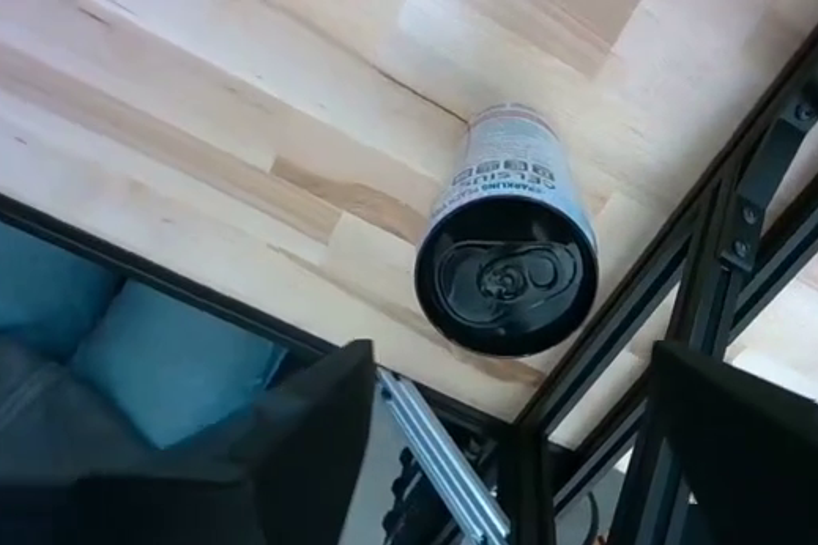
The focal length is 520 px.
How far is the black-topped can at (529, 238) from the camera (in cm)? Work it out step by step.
True span ≈ 5.1 cm
Opposite edges: (435, 205), (596, 263)
Span in pixels = √((596 - 435)² + (263 - 205)²) = 171 px
Distance = focal length · true span / span in pixels = 520 · 5.1 / 171 = 15.5 cm
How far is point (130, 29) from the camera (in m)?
0.272
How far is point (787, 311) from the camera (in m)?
0.326
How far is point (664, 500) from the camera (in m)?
0.214
